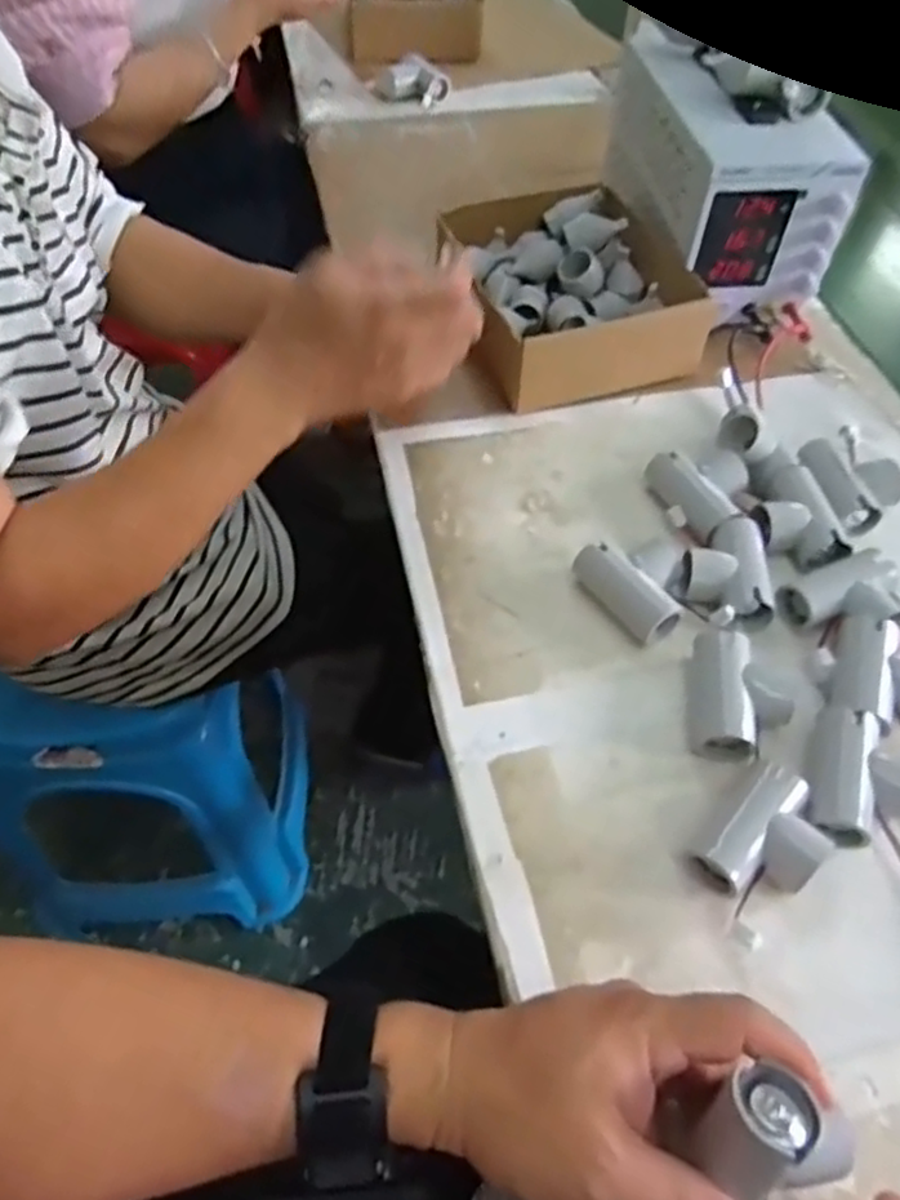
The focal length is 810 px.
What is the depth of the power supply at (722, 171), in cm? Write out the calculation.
Edge pixels: (612, 97), (852, 216)
Actual size ≈ 24.3 cm
Size in the image = √((852 − 612)² + (216 − 97)²) = 268 px
Depth = focal length × actual size ÷ size in the image = 810 × 24.3 ÷ 268 = 73.4 cm
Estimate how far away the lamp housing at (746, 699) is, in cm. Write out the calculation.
Edge pixels: (734, 629), (734, 755)
Actual size ≈ 7.6 cm
Size in the image = 755 − 629 = 126 px
Depth = focal length × actual size ÷ size in the image = 810 × 7.6 ÷ 126 = 48.9 cm
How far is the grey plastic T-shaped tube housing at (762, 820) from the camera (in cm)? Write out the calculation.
Edge pixels: (806, 781), (717, 881)
Actual size ≈ 7.1 cm
Size in the image = √((806 − 717)² + (881 − 781)²) = 134 px
Depth = focal length × actual size ÷ size in the image = 810 × 7.1 ÷ 134 = 42.9 cm
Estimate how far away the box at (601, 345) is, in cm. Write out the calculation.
Edge pixels: (474, 352), (714, 301)
Actual size ≈ 21.5 cm
Size in the image = √((714 − 474)² + (352 − 301)²) = 245 px
Depth = focal length × actual size ÷ size in the image = 810 × 21.5 ÷ 245 = 71.1 cm
